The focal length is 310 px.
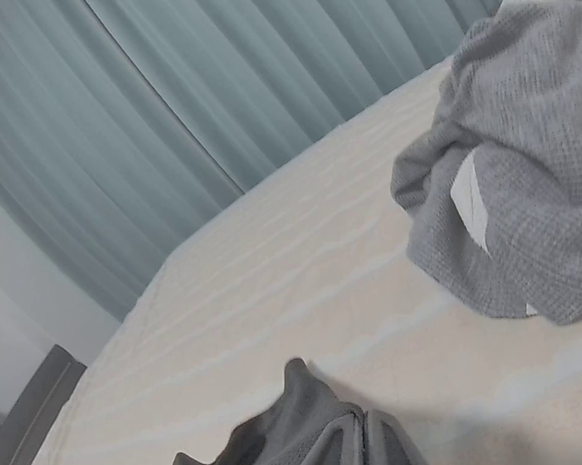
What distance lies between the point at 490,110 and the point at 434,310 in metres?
0.122

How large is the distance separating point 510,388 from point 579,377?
31 millimetres

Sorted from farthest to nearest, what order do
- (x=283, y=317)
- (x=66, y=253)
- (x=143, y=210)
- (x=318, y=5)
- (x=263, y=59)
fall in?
(x=66, y=253) > (x=143, y=210) > (x=263, y=59) > (x=318, y=5) > (x=283, y=317)

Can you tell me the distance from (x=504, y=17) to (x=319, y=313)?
0.252 meters

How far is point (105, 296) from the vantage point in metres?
2.193

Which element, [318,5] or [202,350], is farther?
[318,5]

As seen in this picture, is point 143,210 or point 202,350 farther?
point 143,210

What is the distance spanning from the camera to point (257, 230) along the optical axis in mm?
623

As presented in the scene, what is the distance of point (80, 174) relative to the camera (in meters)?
1.674

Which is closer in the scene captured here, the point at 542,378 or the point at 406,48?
the point at 542,378

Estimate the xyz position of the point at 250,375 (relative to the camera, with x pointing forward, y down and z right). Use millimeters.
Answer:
(261, 123, -38)

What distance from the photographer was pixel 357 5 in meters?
1.032

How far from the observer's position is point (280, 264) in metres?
0.402

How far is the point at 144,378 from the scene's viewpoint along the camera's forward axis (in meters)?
0.462

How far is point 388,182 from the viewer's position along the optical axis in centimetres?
35.8

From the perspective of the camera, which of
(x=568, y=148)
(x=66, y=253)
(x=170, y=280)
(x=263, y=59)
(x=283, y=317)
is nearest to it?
(x=568, y=148)

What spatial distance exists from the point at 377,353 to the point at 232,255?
1.511 feet

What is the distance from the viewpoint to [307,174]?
0.705 metres

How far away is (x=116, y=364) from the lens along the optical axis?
66.7cm

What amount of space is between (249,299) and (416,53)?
116.3 cm

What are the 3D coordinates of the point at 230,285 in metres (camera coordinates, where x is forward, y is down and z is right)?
(0.484, 0.080, -0.094)

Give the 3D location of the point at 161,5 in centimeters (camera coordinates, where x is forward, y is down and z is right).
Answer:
(116.9, -96.0, -58.6)

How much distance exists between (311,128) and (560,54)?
125.6cm
